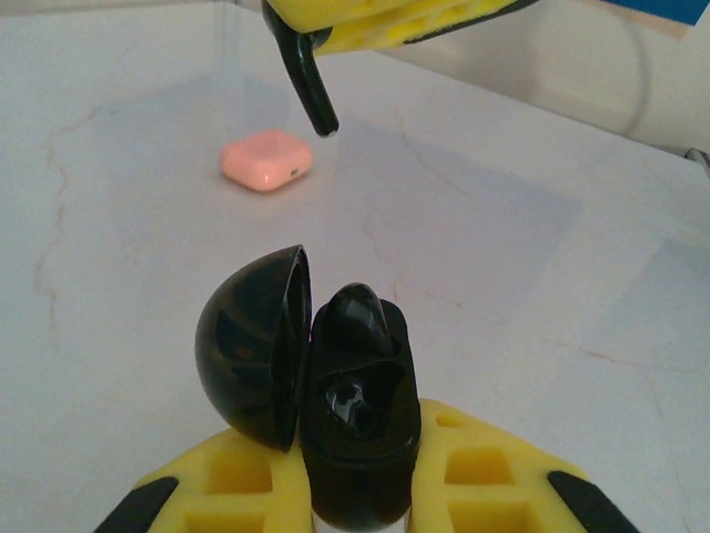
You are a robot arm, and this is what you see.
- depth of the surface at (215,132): 33 centimetres
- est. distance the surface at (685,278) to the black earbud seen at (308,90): 32 centimetres
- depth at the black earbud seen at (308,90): 9 centimetres
